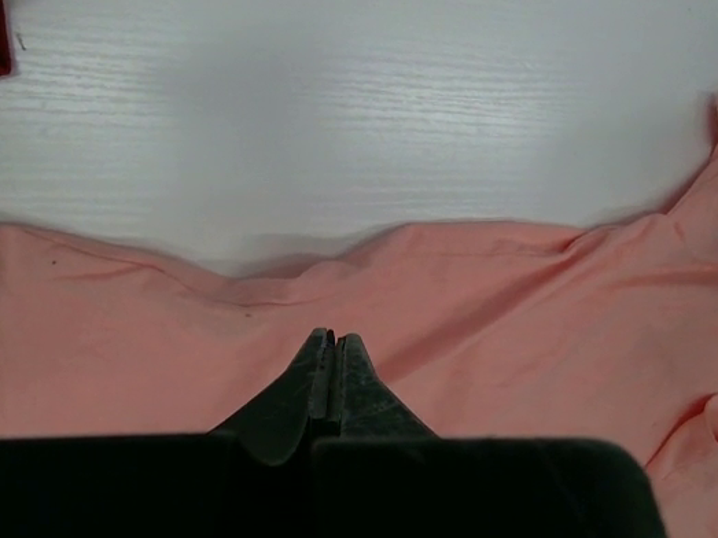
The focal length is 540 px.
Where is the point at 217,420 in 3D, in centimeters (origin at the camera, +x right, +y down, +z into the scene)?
(-7.6, 8.1, 28.6)

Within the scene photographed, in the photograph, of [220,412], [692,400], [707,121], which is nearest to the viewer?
[220,412]

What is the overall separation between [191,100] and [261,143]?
3.5 cm

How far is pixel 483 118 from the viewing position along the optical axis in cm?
27.8

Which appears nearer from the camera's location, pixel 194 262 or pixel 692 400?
pixel 194 262

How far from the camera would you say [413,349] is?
0.304 m

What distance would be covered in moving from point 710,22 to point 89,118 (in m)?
0.324

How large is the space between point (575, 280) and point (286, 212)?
0.578 feet

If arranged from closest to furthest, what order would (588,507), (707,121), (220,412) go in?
(588,507) → (220,412) → (707,121)

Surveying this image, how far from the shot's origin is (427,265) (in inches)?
11.43

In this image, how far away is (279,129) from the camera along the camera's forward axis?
9.96 inches

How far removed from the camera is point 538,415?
0.343 meters

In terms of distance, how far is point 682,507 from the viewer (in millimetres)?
405

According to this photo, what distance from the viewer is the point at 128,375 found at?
26.7 centimetres

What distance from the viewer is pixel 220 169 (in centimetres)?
25.1

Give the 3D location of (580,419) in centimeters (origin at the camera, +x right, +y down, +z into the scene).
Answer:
(14.7, 10.0, 35.3)

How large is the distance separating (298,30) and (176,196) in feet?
0.308

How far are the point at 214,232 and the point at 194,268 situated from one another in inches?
0.80

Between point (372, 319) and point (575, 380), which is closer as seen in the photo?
point (372, 319)

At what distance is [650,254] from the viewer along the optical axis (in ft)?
1.071

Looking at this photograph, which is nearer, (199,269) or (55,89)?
(55,89)

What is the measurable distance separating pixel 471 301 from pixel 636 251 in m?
0.110

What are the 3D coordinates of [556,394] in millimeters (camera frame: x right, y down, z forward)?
(127, 81, 342)
